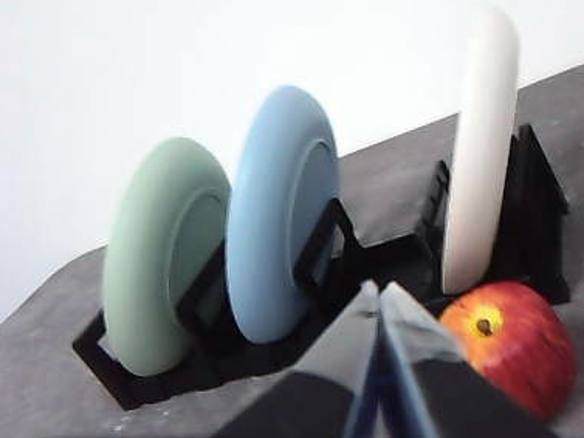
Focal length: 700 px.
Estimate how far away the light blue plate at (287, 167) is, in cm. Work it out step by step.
Real span ~ 17.7 cm
Edge pixels: (244, 336), (311, 97)
Span in pixels = sqrt((311 - 244)**2 + (336 - 97)**2) = 248 px
Depth = focal length * real span / span in pixels = 700 * 17.7 / 248 = 50.0 cm
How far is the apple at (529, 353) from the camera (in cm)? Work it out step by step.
Real span ~ 7.2 cm
Edge pixels: (469, 293), (569, 393)
Span in pixels = sqrt((569 - 469)**2 + (393 - 293)**2) = 141 px
Depth = focal length * real span / span in pixels = 700 * 7.2 / 141 = 35.7 cm
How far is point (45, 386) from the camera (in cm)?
74.2
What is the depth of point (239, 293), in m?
0.458
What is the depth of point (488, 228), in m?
0.412
